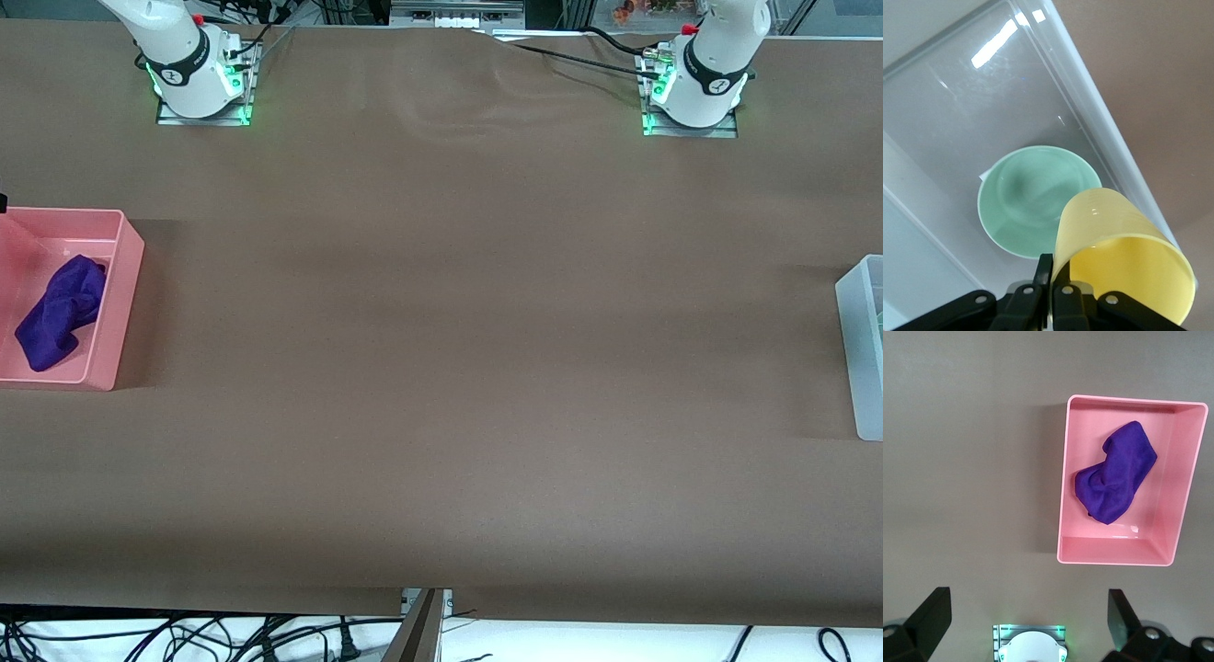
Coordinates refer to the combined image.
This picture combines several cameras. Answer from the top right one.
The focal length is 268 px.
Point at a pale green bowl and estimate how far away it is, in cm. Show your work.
Position in the image: (1024, 200)
Edge pixels: (995, 243), (1064, 149)
Size in the image = √((1064 − 995)² + (243 − 149)²) = 117 px
True size ≈ 12.5 cm
Distance = focal length × true size ÷ size in the image = 268 × 12.5 ÷ 117 = 28.6 cm
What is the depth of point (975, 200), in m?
0.297
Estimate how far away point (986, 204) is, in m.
0.282
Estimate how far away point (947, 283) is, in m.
0.323
